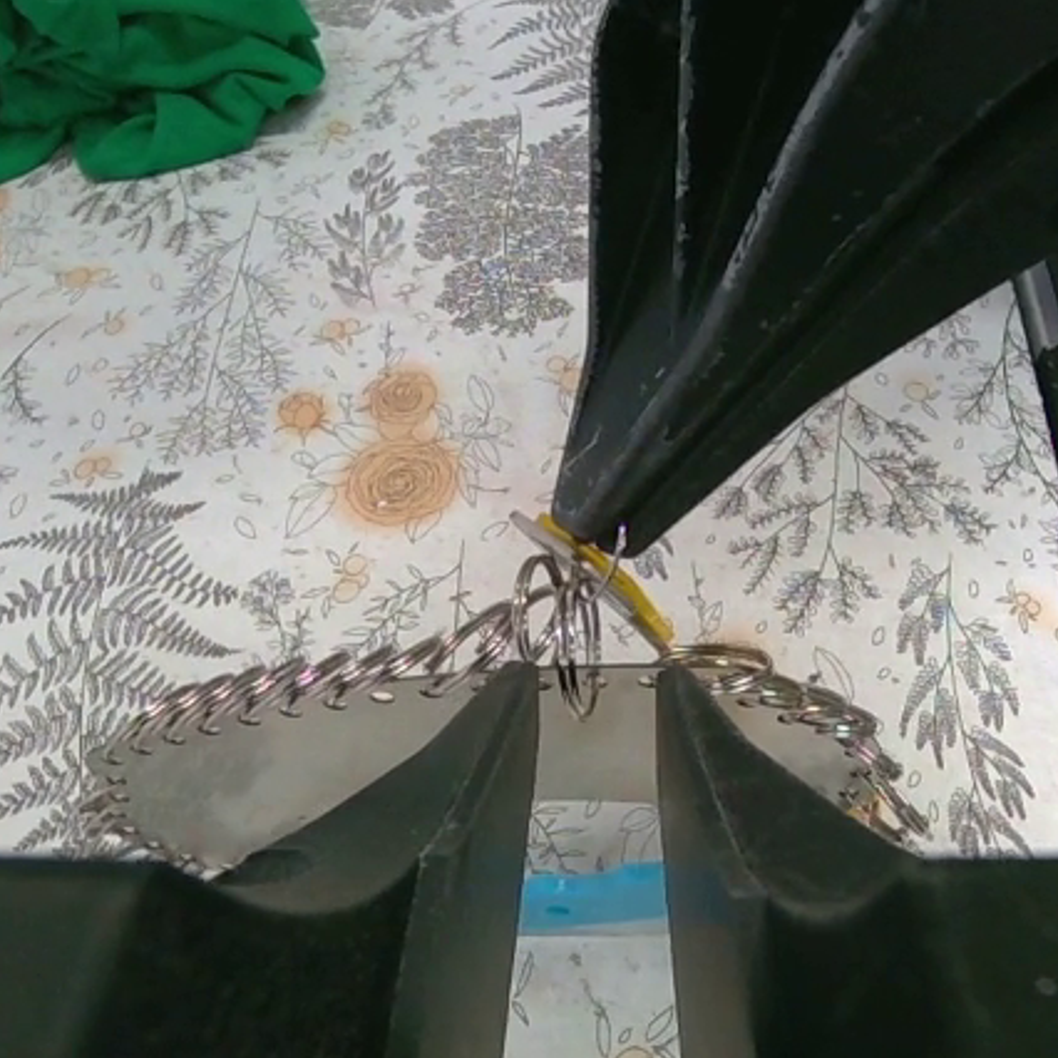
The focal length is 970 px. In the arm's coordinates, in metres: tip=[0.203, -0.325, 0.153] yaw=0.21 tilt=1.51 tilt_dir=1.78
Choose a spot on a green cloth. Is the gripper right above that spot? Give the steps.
Green cloth: at (152, 60)
Where the gripper would land: (632, 930)
Gap right in the image ≈ -0.219 m
Gap up in the image ≈ 0.385 m
Image right, in the arm's axes = (cos(yaw), sin(yaw)) = (cos(0.21), sin(0.21)) = (0.978, 0.208)
Image up, in the arm's axes = (-sin(yaw), cos(yaw)) = (-0.208, 0.978)
Move = gap right × image right + gap up × image up = -0.219 × (0.978, 0.208) + 0.385 × (-0.208, 0.978) = (-0.294, 0.331) m
Goal = tip + move = (0.203, -0.325) + (-0.294, 0.331) = (-0.091, 0.006) m
Length of the move = √((-0.294)² + 0.331²) = 0.443 m
Lined up (within 0.02 m)? 0.443 ≥ 0.02, so no
